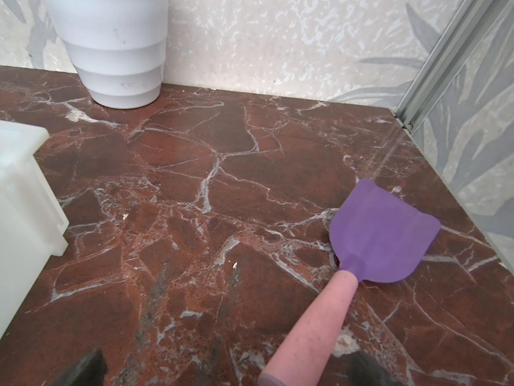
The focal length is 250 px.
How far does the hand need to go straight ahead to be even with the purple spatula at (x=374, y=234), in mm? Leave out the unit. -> 117
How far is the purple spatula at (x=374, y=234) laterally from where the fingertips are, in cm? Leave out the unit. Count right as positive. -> 13.0
